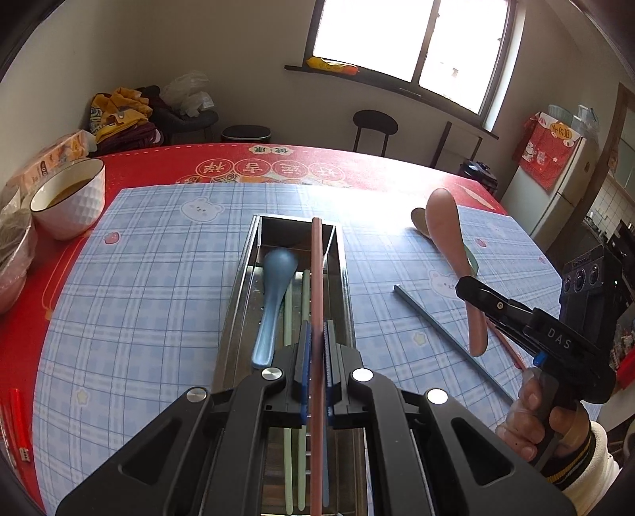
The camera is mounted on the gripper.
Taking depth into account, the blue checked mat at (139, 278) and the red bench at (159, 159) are 339 mm apart.
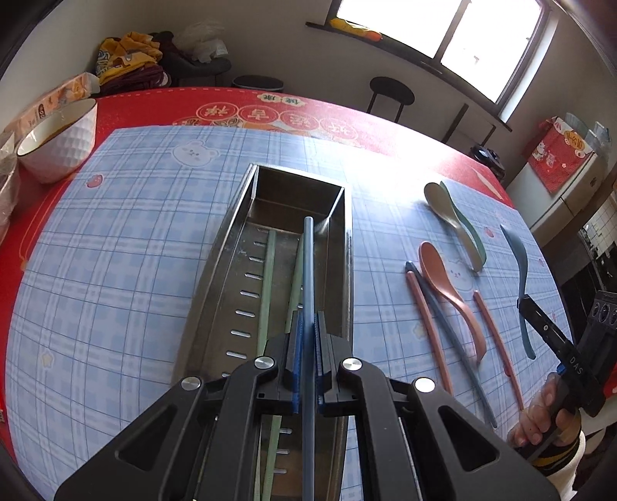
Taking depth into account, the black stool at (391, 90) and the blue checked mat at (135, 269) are 1279 mm apart.
